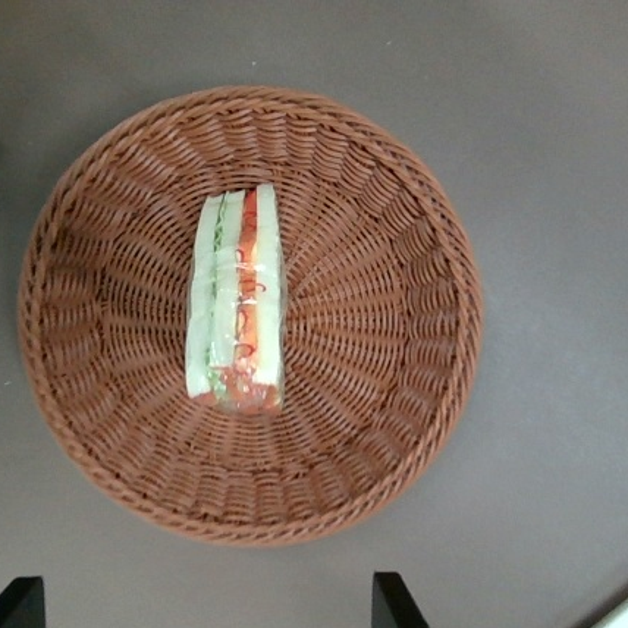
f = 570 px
Question: Of the round reddish-brown wicker basket located at 382,341 and the triangular white-bread sandwich located at 235,300, which object has the smaller physical size?
Answer: the triangular white-bread sandwich

Question: What is the camera-frame offset (left/right, up/down, forward/back) of the triangular white-bread sandwich located at 235,300 relative to the round reddish-brown wicker basket located at 382,341?
Answer: 94 mm left, 19 mm up, 93 mm back

